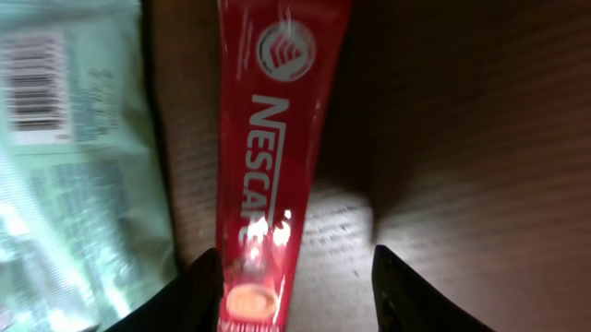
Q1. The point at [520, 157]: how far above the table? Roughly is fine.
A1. 0 cm

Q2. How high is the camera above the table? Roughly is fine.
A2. 9 cm

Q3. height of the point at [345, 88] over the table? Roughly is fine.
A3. 0 cm

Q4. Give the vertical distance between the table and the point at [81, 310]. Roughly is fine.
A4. 2 cm

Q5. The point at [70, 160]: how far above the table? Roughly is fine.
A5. 2 cm

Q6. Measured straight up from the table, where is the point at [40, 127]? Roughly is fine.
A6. 2 cm

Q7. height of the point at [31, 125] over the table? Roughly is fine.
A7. 2 cm

